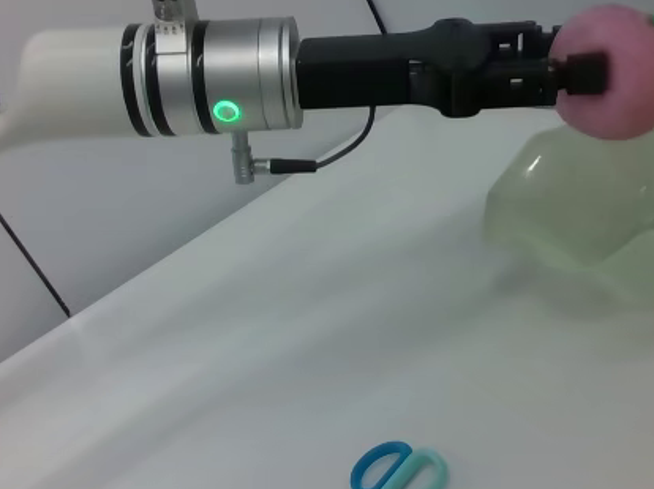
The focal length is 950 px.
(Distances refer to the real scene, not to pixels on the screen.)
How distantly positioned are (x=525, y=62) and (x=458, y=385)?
17.0 cm

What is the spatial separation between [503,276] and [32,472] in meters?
0.332

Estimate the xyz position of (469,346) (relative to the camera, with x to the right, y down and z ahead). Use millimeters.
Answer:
(79, 56, 524)

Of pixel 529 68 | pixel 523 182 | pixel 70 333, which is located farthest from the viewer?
pixel 70 333

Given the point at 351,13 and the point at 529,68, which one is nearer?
the point at 529,68

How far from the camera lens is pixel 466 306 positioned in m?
0.563

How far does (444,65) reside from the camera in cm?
43.7

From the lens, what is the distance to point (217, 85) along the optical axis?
45.1cm

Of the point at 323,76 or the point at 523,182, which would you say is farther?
the point at 523,182

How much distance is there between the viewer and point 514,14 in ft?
2.425

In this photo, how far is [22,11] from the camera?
2.683ft

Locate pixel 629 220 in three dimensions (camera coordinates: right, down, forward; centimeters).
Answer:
(17.4, -1.4, 54.8)

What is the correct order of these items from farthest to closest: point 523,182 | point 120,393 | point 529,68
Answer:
point 120,393, point 523,182, point 529,68

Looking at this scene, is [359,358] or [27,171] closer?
[359,358]

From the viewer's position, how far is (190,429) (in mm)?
588

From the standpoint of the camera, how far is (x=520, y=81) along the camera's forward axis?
1.426ft

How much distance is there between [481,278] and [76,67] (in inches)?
10.60

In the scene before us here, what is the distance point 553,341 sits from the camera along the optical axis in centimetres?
49.2

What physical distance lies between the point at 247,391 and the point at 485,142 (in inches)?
12.04

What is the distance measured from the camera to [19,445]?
2.239 ft

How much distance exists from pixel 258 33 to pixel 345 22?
0.491 metres

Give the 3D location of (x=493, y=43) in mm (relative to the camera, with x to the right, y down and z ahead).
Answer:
(77, -94, 442)

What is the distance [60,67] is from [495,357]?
0.857 feet
